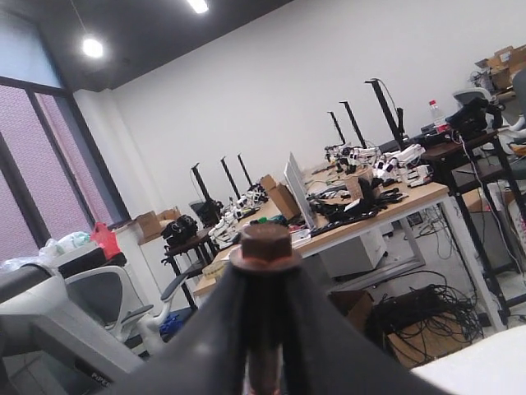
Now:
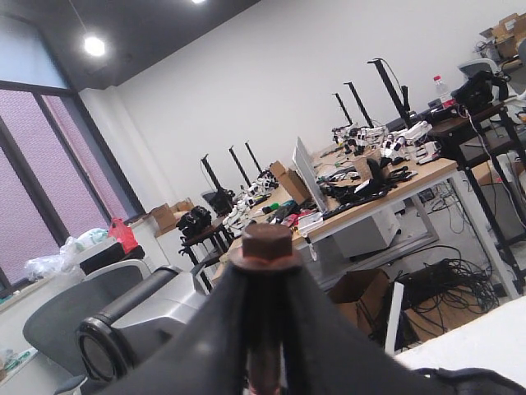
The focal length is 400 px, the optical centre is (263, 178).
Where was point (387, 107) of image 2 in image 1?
[381, 128]
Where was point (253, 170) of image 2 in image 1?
[243, 183]
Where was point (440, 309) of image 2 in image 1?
[424, 336]
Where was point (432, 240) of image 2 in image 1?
[418, 265]
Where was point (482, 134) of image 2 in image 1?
[474, 161]
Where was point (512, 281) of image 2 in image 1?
[497, 310]
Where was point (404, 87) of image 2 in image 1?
[400, 109]
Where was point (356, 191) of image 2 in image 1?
[345, 210]
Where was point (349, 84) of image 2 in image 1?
[345, 103]
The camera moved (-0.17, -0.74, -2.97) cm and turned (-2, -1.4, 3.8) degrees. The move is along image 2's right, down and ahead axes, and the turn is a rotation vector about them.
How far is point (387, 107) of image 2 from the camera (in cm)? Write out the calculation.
Same point in image 1: (381, 128)
Lens distortion: small
Without the rotation = (381, 128) rotated by (2, 1.4, -3.8) degrees = (388, 105)
Disparity in y = 105 - 107 = -2 px, too small to triangulate
Estimated depth ≈ 468.4 cm
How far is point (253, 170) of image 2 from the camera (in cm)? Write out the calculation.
Same point in image 1: (243, 183)
Lens distortion: small
Without the rotation = (243, 183) rotated by (2, 1.4, -3.8) degrees = (253, 170)
Disparity in x = 253 - 253 = 0 px, too small to triangulate
Estimated depth ≈ 512.1 cm
